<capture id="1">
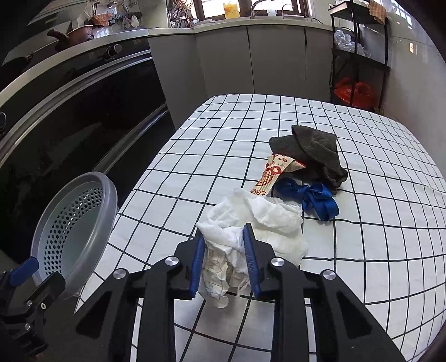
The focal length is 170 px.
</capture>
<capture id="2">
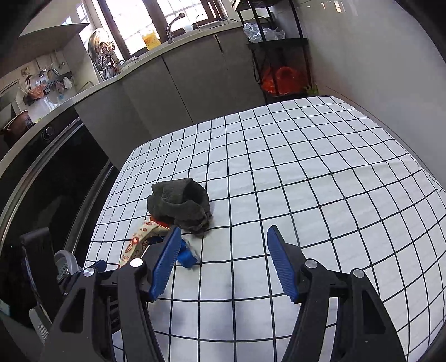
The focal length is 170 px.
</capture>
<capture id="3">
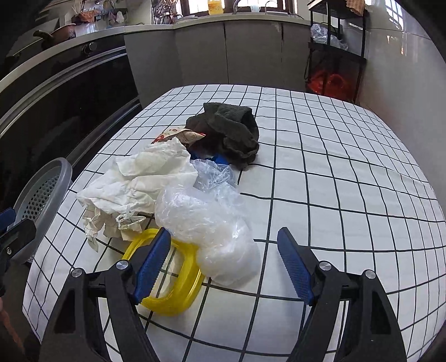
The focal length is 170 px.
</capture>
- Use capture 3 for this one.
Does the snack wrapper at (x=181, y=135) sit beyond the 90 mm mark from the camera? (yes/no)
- yes
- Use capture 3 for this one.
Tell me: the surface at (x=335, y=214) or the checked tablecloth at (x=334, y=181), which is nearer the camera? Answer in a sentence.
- In the comparison between the surface at (x=335, y=214) and the checked tablecloth at (x=334, y=181), the closer to the camera is the surface at (x=335, y=214).
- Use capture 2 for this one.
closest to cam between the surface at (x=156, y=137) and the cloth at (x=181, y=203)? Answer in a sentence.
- Out of the surface at (x=156, y=137) and the cloth at (x=181, y=203), closest to the camera is the cloth at (x=181, y=203).
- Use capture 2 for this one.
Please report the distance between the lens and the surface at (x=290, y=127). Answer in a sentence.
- The picture puts the surface at (x=290, y=127) at a depth of 323 mm.
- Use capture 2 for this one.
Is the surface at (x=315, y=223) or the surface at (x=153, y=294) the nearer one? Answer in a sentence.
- Between the surface at (x=315, y=223) and the surface at (x=153, y=294), the one more in the foreground is the surface at (x=153, y=294).
